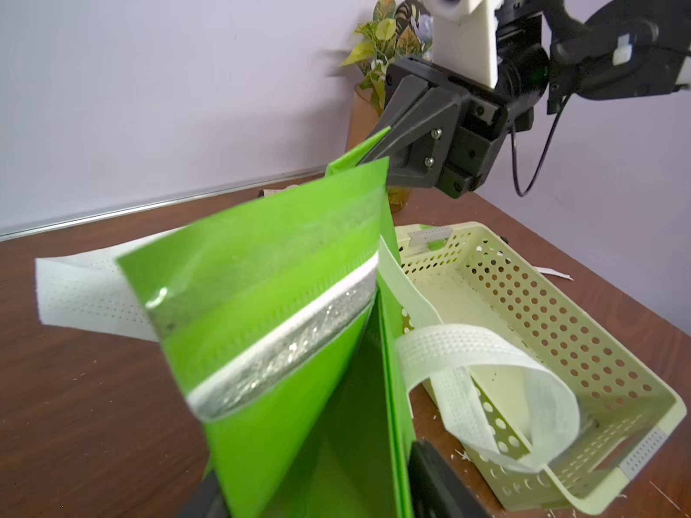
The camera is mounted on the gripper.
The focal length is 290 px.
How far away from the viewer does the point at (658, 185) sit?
56.2 cm.

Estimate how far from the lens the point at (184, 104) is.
It's roughly 43.2 cm from the lens.

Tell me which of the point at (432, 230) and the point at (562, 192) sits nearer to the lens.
That's the point at (432, 230).

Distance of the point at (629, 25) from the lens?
Somewhere near 20.2 cm.

